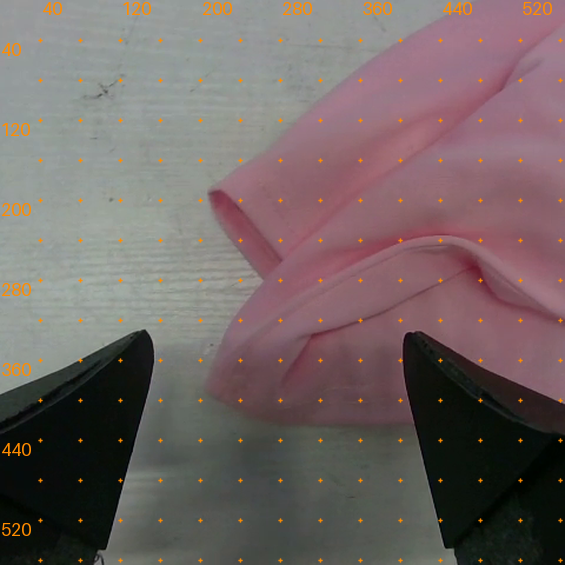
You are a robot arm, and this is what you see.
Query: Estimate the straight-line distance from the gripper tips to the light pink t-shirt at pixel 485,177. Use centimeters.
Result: 9.3
